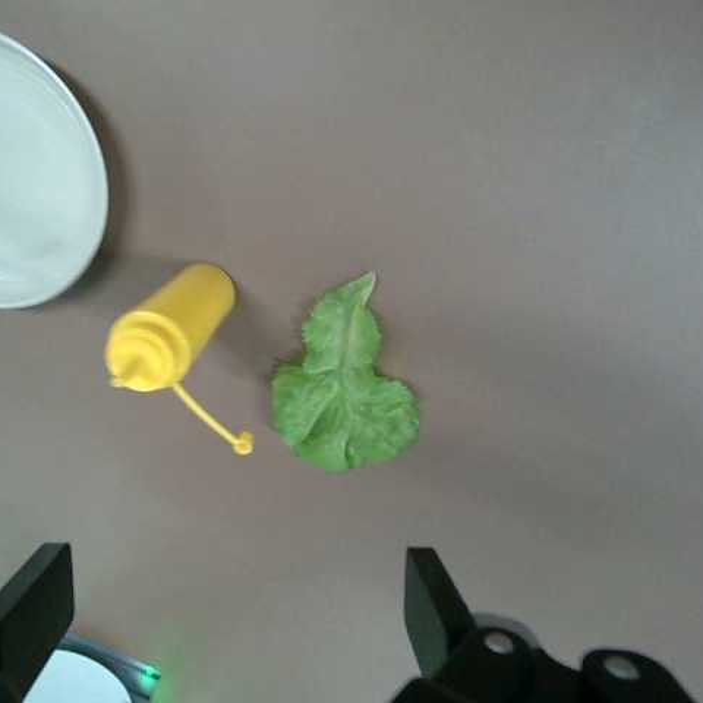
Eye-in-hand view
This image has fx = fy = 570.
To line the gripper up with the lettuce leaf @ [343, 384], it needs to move 61 millimetres to the right.
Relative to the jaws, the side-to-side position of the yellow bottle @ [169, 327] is 51 millimetres to the left.
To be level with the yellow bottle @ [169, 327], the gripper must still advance 160 millimetres.
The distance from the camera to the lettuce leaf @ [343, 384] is 444 millimetres.
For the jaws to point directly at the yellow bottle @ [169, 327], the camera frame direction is up.
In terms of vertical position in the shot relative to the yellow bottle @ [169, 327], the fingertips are further down.
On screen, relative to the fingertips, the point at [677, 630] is lower.
